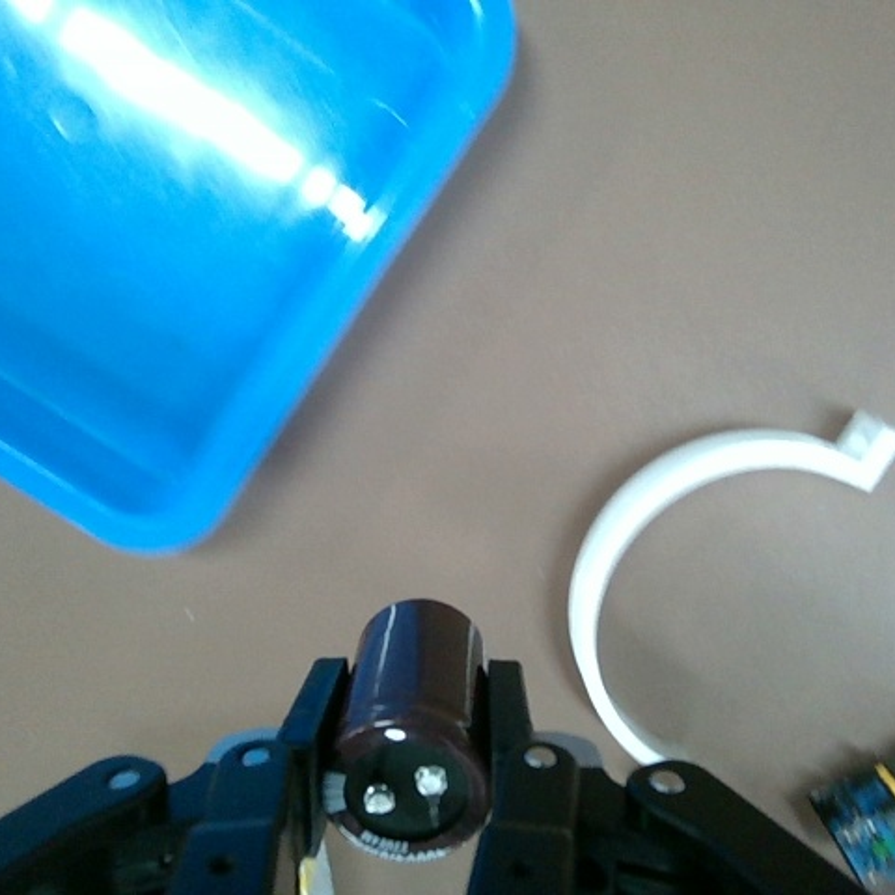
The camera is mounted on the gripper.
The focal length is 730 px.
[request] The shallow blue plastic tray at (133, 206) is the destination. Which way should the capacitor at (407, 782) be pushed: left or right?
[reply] left
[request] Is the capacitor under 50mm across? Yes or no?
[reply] yes
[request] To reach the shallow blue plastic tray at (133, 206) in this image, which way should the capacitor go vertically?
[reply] up
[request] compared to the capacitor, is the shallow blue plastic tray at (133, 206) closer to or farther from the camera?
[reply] farther
